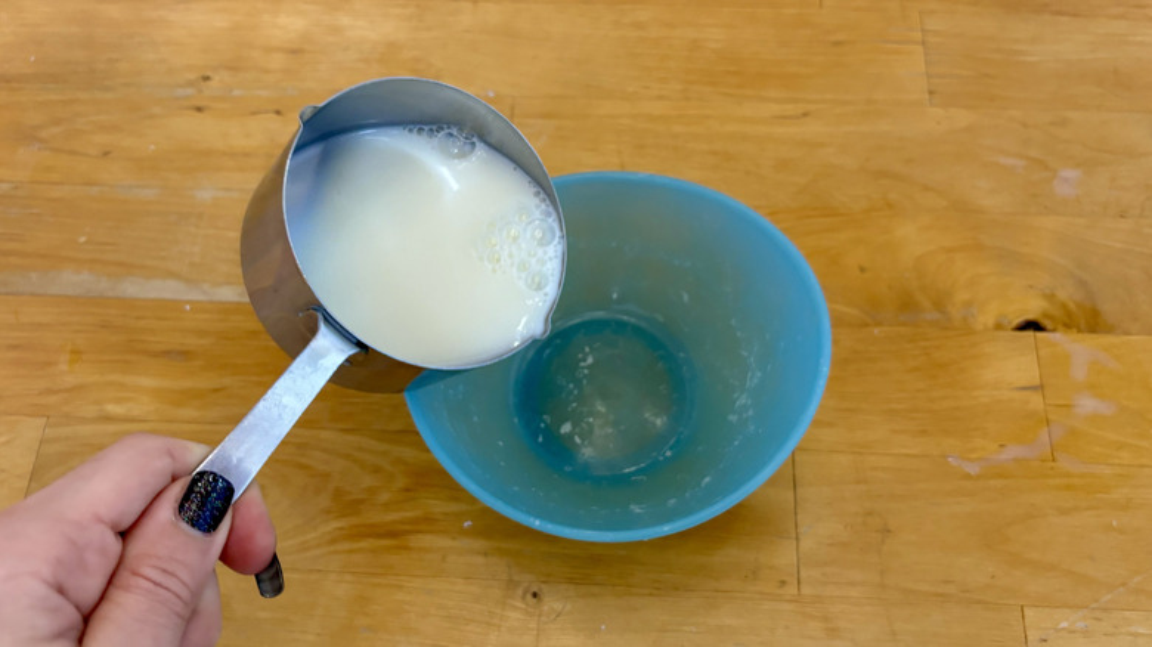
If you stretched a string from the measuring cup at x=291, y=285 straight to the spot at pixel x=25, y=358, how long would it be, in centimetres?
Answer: ~17.6 centimetres
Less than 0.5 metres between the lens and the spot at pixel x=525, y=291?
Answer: yep
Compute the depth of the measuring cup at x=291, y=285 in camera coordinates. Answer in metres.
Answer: ~0.288 metres
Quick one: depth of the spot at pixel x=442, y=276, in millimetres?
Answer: ~333 millimetres
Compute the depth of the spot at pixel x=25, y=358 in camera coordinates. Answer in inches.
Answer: ~15.9 inches
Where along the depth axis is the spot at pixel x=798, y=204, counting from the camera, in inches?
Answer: ~16.9 inches
